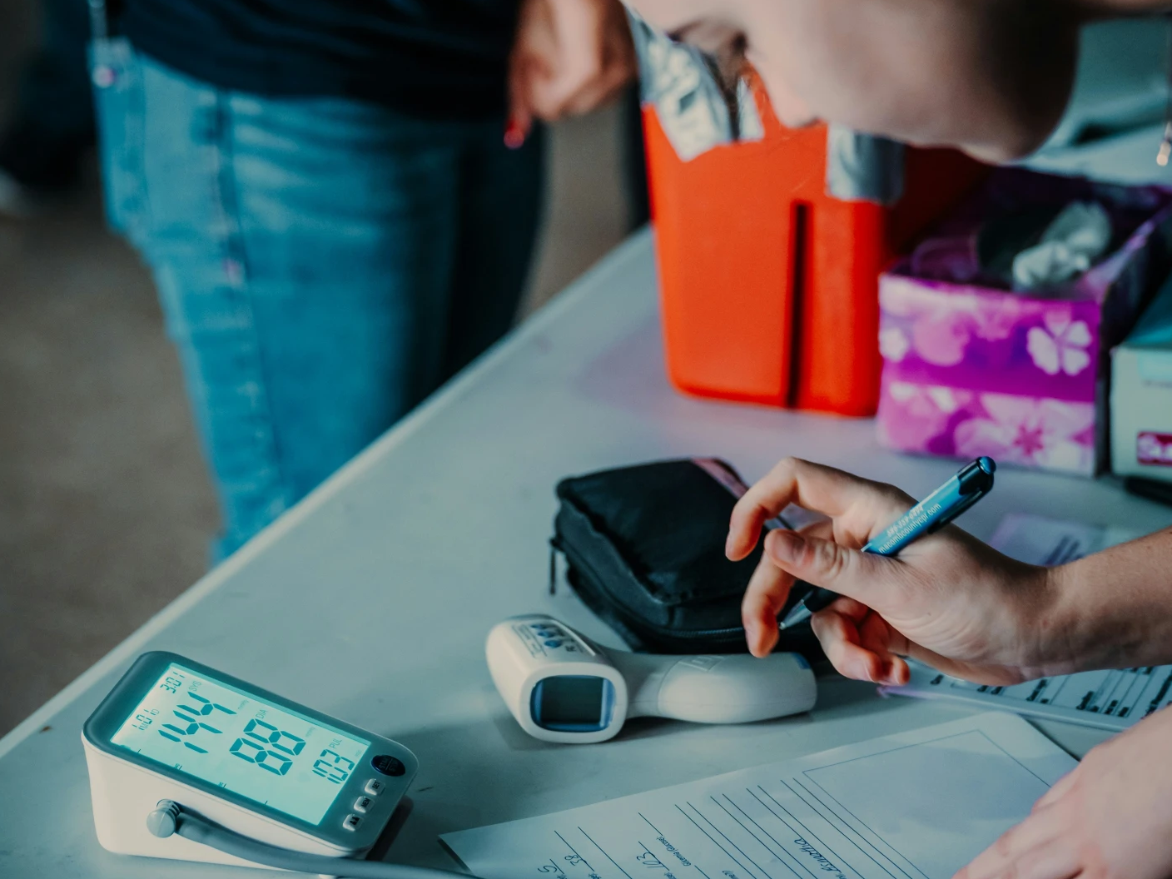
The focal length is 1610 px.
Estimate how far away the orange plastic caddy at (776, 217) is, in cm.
119.2
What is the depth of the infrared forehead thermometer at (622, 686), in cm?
88.1
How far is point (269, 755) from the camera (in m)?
0.794
